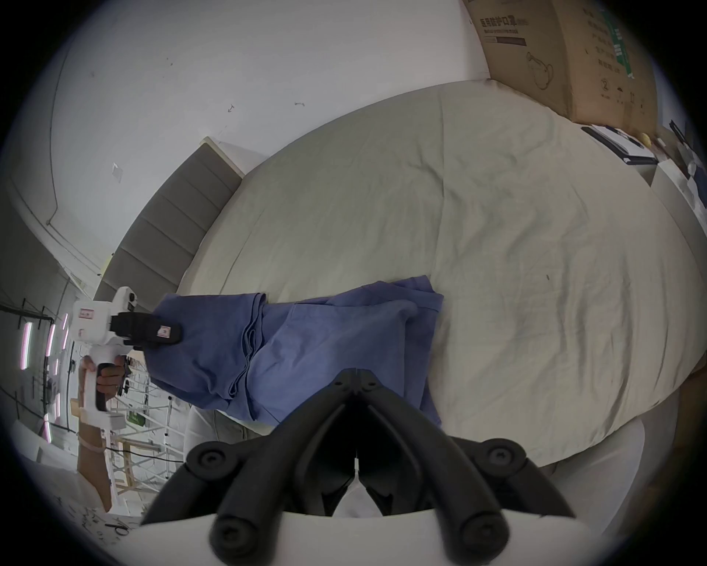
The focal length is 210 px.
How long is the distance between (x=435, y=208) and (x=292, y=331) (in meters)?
0.25

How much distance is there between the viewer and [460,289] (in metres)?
0.20

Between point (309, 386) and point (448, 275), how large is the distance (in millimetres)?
193

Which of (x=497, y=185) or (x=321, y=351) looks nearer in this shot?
(x=321, y=351)

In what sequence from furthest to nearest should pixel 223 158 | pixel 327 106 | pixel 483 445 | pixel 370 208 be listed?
pixel 223 158
pixel 327 106
pixel 370 208
pixel 483 445

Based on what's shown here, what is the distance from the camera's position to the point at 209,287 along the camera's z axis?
1.646 feet

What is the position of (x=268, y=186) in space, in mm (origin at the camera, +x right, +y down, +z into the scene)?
(-304, -350, 668)

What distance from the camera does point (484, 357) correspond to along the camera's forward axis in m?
0.16

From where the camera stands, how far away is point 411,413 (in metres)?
0.06

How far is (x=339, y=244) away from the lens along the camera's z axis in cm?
32.2

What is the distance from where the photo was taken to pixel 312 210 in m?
0.42

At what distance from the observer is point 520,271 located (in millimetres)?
178

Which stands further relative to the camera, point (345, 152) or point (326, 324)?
point (345, 152)

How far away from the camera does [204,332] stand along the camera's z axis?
10.05 inches

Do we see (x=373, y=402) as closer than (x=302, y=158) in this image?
Yes

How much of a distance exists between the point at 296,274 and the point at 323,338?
15.1 centimetres

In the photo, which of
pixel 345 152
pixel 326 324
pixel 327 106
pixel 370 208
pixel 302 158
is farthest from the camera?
pixel 327 106

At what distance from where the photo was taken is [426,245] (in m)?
0.25

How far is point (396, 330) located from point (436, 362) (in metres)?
0.05

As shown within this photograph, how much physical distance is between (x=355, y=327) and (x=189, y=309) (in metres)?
0.26

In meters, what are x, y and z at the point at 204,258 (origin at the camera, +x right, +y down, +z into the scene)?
(-0.557, -0.092, 0.657)

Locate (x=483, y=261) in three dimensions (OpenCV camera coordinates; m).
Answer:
(0.145, -0.024, 0.204)

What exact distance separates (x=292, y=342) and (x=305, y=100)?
3.606 ft
